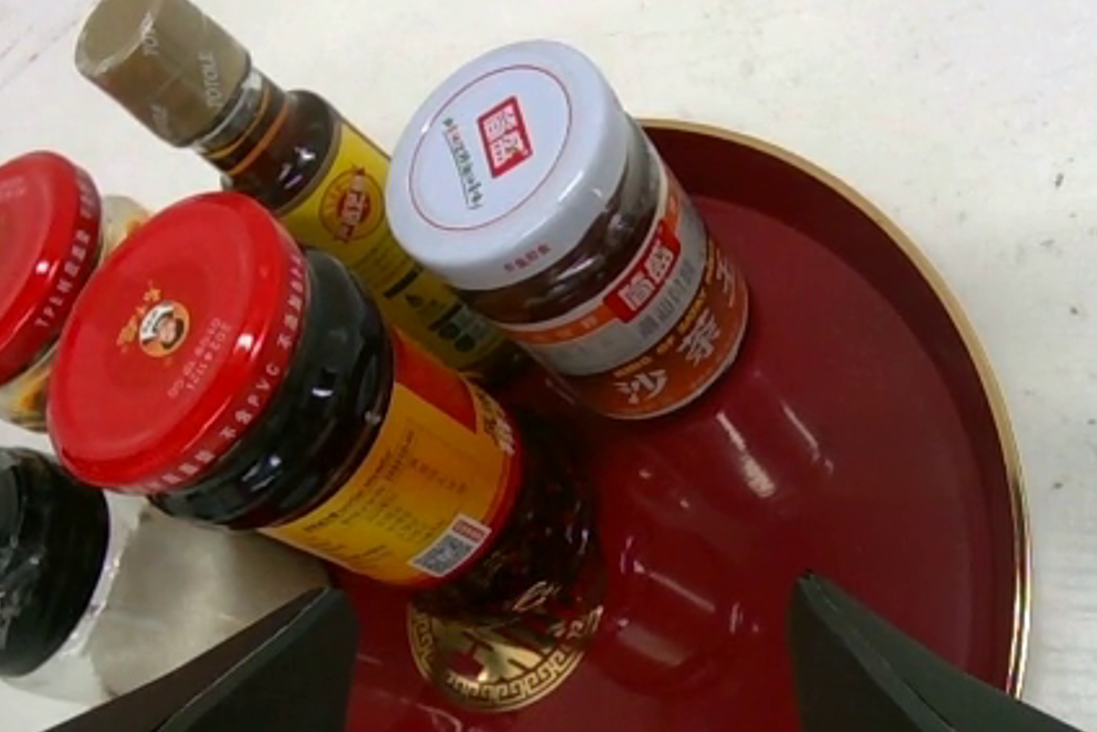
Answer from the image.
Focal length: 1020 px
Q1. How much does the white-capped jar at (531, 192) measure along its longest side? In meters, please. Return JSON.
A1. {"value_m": 0.106}

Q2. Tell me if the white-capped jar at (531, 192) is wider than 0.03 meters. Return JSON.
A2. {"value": true}

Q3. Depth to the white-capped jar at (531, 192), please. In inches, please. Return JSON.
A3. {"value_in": 8.9}

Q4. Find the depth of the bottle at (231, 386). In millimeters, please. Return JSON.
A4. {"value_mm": 189}

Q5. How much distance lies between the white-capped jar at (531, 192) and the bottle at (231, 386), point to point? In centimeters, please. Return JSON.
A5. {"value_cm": 7.9}

